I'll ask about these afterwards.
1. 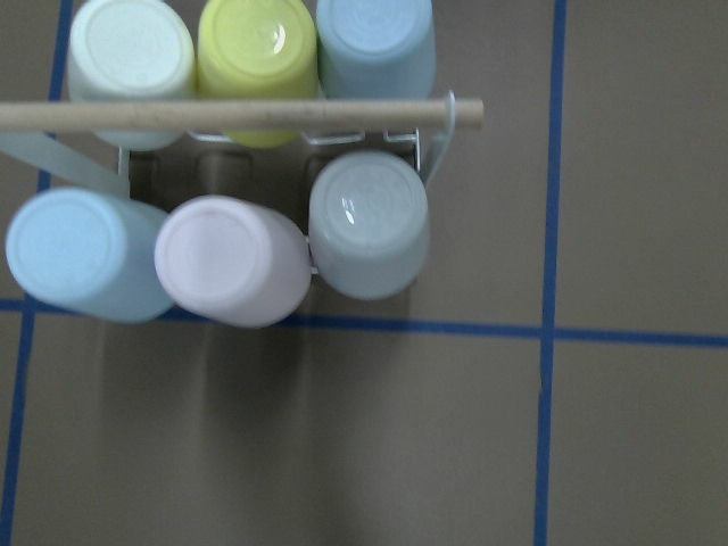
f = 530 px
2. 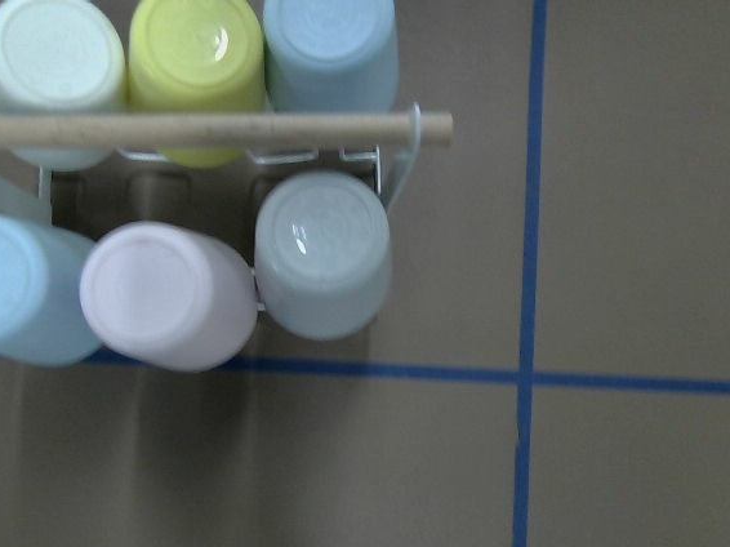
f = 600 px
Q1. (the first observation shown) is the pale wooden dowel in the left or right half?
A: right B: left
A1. B

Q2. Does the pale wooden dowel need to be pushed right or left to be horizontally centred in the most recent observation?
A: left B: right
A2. B

